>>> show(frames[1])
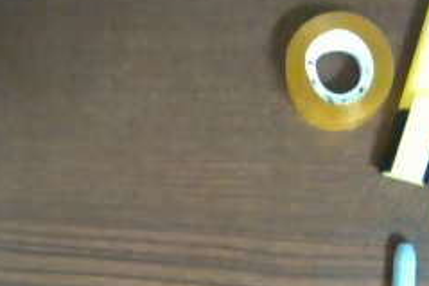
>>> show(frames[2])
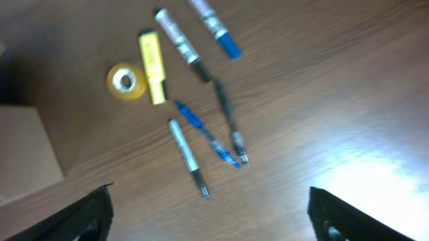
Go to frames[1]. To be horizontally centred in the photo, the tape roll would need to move left.
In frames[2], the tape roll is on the left.
